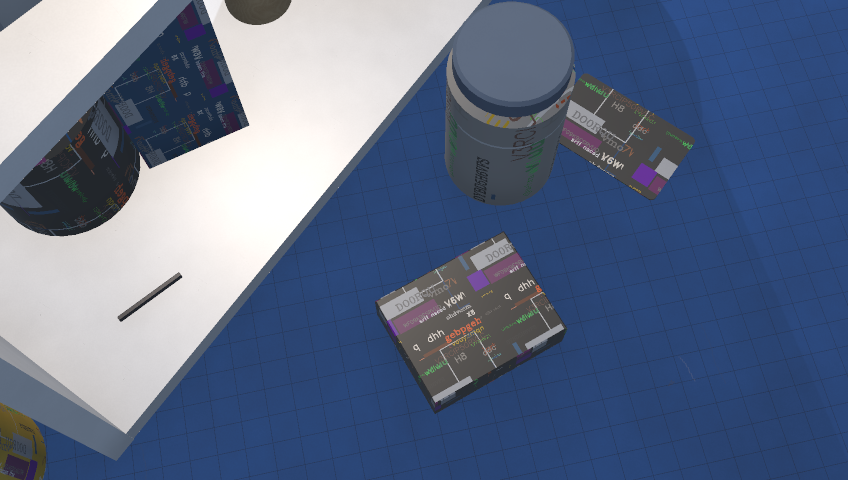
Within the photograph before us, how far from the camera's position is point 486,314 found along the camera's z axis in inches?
22.07

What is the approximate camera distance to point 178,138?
1.953 feet

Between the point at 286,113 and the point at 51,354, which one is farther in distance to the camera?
the point at 286,113

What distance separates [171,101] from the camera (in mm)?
558

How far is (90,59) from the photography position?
1.107 ft

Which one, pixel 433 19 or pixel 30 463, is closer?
pixel 30 463

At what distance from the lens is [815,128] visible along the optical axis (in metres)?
0.634

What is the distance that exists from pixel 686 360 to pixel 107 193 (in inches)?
13.97

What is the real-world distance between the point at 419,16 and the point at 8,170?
0.371 m

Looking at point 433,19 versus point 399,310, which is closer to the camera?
point 399,310

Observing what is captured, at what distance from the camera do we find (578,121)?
63.6 cm

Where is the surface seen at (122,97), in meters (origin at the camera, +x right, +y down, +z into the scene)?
(-0.165, -0.078, 0.534)

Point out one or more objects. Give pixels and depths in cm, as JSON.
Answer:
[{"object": "box", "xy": [470, 321], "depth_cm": 55.9}, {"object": "card", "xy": [622, 137], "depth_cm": 63.2}]

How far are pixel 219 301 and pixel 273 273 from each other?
40 millimetres

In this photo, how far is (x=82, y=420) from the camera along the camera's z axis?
19.30 inches

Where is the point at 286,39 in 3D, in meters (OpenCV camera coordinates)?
(-0.091, -0.132, 0.644)

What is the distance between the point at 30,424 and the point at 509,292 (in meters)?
0.282

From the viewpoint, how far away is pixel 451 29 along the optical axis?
0.646 metres
